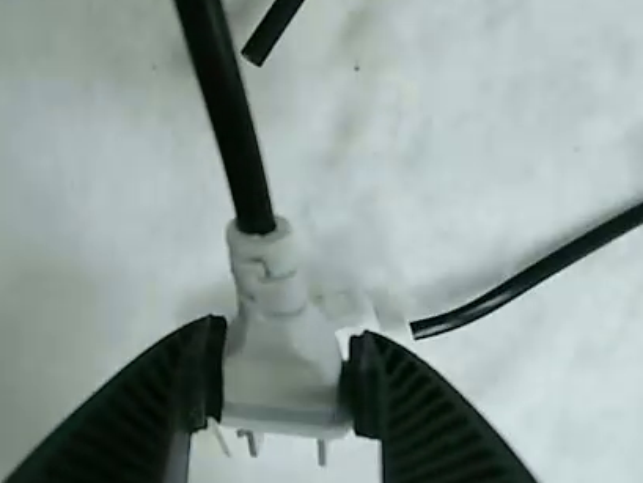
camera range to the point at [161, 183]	7.2 inches.
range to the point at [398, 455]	4.0 inches.
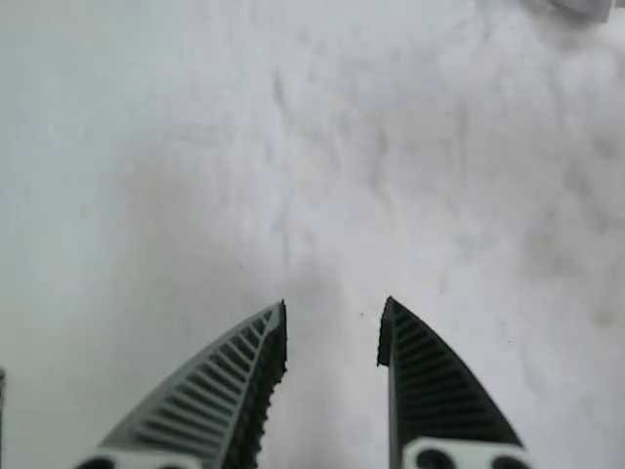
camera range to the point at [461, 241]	5.8 inches.
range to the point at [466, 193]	5.8 inches.
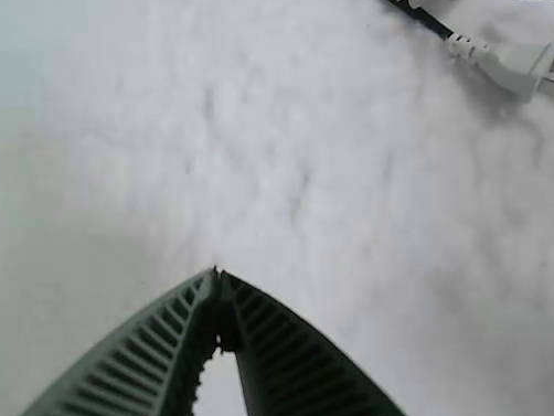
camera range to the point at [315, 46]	7.3 inches.
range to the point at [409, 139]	7.0 inches.
